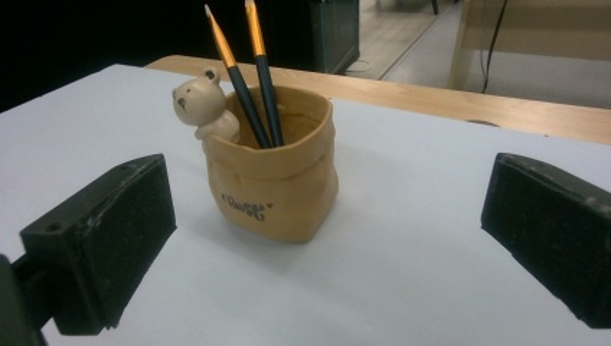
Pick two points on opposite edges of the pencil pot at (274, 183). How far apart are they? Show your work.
Physical size ≈ 7.4 cm
Edges: (208, 171), (331, 160)
Size in pixels = √((331 − 208)² + (171 − 160)²) = 123 px
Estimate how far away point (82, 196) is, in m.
0.065
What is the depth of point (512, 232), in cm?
8.1
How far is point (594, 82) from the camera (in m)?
1.626
